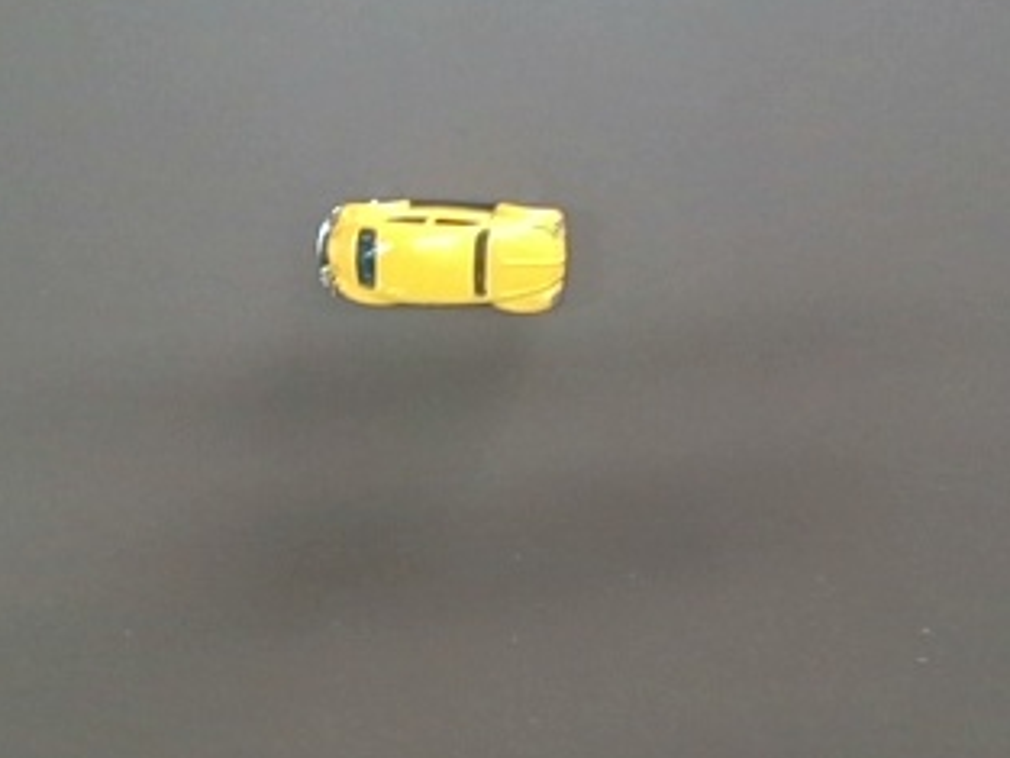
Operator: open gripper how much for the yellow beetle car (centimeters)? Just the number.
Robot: 4.4
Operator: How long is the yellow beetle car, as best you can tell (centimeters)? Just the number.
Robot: 11.1
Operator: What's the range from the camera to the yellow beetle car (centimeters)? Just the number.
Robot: 53.9
